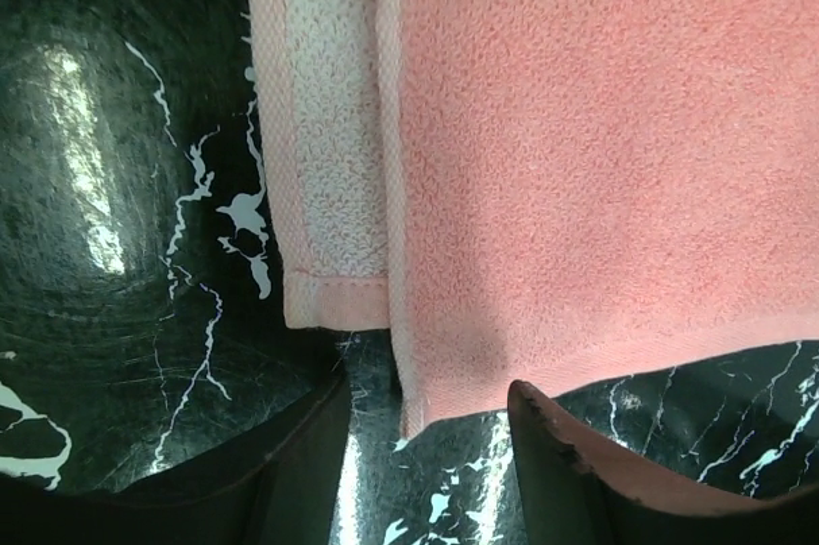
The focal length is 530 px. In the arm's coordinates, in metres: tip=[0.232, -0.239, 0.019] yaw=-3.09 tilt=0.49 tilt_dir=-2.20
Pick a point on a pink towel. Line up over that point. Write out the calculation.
Pink towel: pixel (625, 181)
Going straight down, the gripper lands at: (422, 388)
Gap right in the image ≈ 0.057 m
Gap up in the image ≈ 0.056 m
Image right, in the arm's axes = (cos(yaw), sin(yaw)) = (cos(-3.09), sin(-3.09)) = (-0.999, -0.052)
Image up, in the arm's axes = (-sin(yaw), cos(yaw)) = (0.052, -0.999)
Move = gap right × image right + gap up × image up = 0.057 × (-0.999, -0.052) + 0.056 × (0.052, -0.999) = (-0.054, -0.059) m
New position = tip + move = (0.232, -0.239) + (-0.054, -0.059) = (0.178, -0.298) m
Length of the move = √((-0.054)² + (-0.059)²) = 0.080 m
Lined up before moving (within 0.02 m)? 0.080 ≥ 0.02, so no
